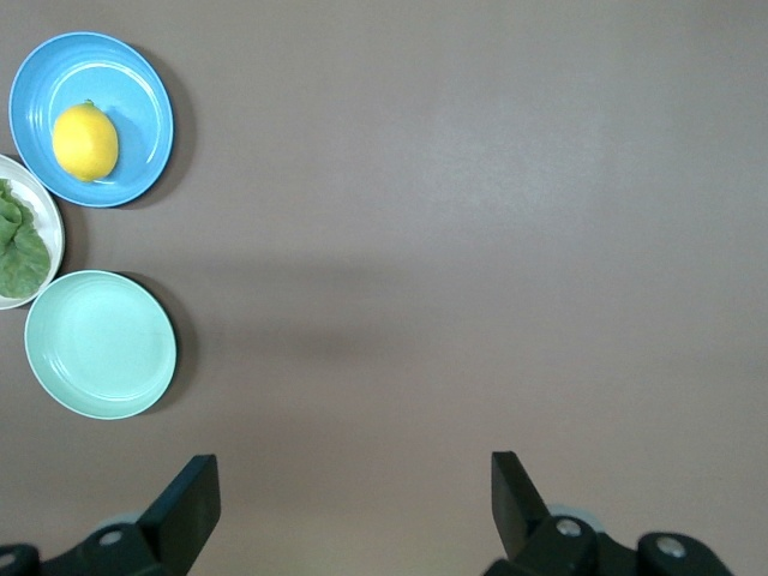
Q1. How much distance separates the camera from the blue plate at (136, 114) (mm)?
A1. Approximately 559 mm.

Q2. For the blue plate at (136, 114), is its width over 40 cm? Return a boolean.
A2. False

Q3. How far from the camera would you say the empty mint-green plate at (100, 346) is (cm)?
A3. Somewhere near 61.2 cm.

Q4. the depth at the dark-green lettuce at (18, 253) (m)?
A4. It's 0.579 m away.

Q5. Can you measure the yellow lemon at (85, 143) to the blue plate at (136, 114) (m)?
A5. Around 0.074 m, point to point.

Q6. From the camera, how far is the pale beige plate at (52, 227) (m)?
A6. The pale beige plate at (52, 227) sits about 0.581 m away.

